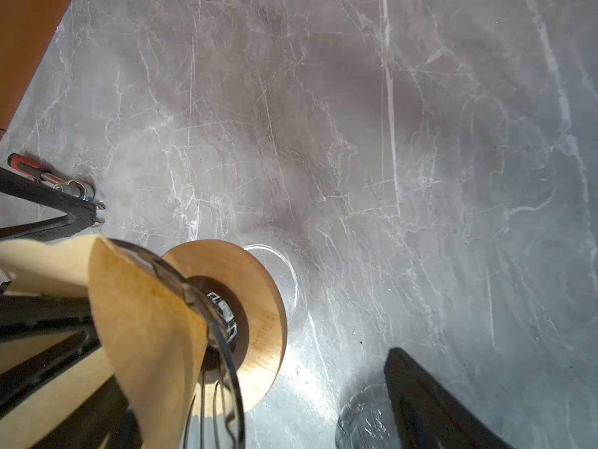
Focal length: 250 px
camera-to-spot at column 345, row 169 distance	9.9 inches.
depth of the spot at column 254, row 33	10.5 inches.
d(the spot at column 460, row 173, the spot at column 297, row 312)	7.6 inches.
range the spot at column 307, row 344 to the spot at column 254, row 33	12.3 inches.
